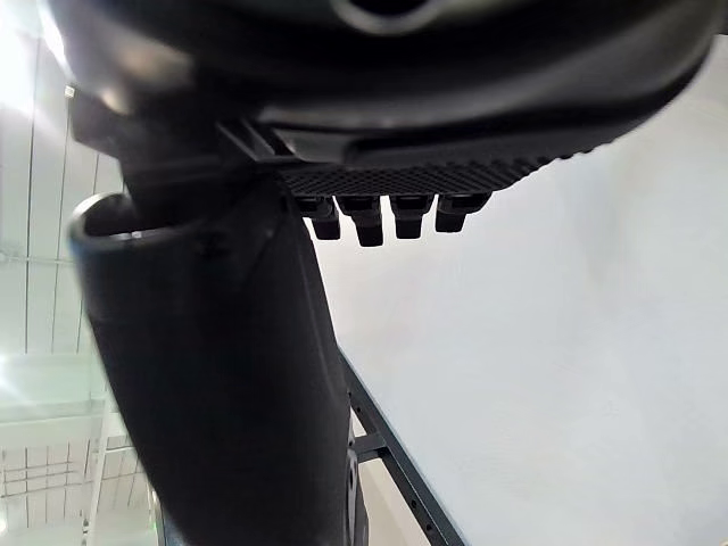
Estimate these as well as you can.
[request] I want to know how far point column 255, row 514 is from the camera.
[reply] 0.061 meters or so.
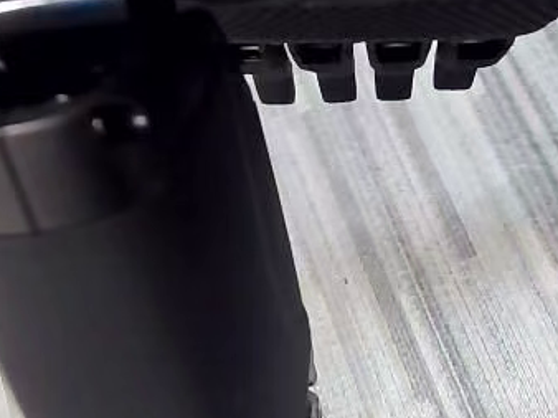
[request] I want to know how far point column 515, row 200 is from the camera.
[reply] 0.558 meters or so.
